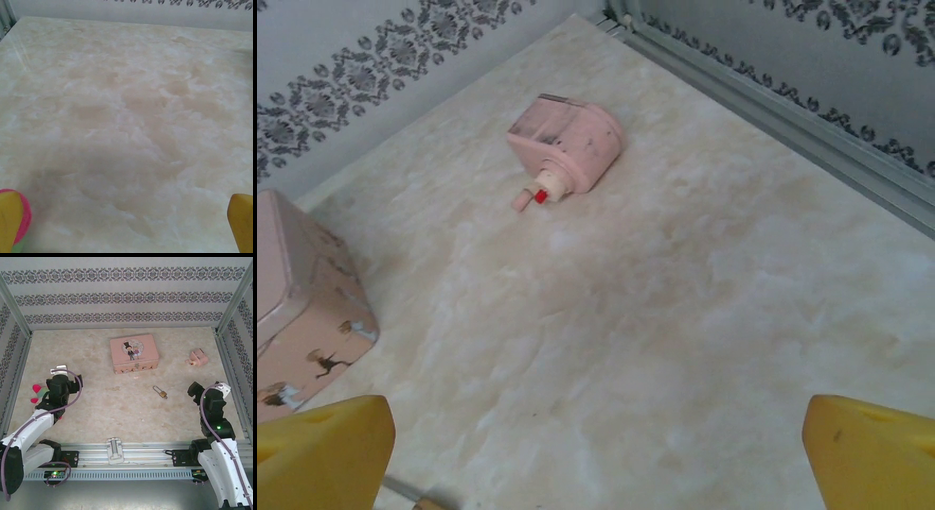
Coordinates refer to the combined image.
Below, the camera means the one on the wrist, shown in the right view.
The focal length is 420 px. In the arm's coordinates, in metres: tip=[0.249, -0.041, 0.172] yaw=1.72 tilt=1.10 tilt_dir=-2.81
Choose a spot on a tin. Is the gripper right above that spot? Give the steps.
Tin: at (299, 308)
Spot straight below the gripper: (702, 493)
Offset right in the image ≈ -0.255 m
Offset up in the image ≈ 0.118 m
Image right, in the arm's axes = (cos(yaw), sin(yaw)) = (cos(1.72), sin(1.72)) = (-0.149, 0.989)
Image up, in the arm's axes = (-sin(yaw), cos(yaw)) = (-0.989, -0.149)
Move = offset right × image right + offset up × image up = -0.255 × (-0.149, 0.989) + 0.118 × (-0.989, -0.149) = (-0.079, -0.270) m
Target = tip + move = (0.249, -0.041) + (-0.079, -0.270) = (0.170, -0.311) m
Length of the move = √((-0.079)² + (-0.270)²) = 0.281 m
Lined up (within 0.02 m)? 0.281 ≥ 0.02, so no
